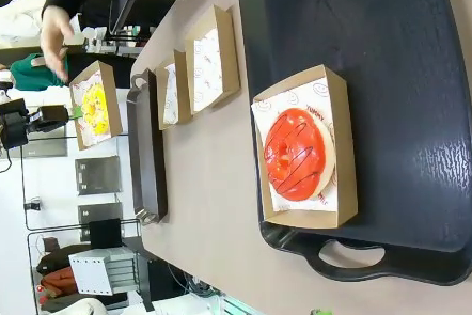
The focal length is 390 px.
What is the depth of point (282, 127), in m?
0.39
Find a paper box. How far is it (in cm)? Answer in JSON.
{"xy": [204, 48], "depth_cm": 60.6}
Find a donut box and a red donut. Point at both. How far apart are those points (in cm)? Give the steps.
Donut box: pixel (301, 114), depth: about 36.3 cm
Red donut: pixel (298, 146), depth: about 36.7 cm
Gap in the image plane: about 3.2 cm
Depth gap = 36.7 - 36.3 = 0.4 cm
Straight-line distance = sqrt(gap in the image plane^2 + depth gap^2) = sqrt(3.2^2 + 0.4^2) = 3.2 cm
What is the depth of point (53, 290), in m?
3.92
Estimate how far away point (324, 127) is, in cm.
33.9
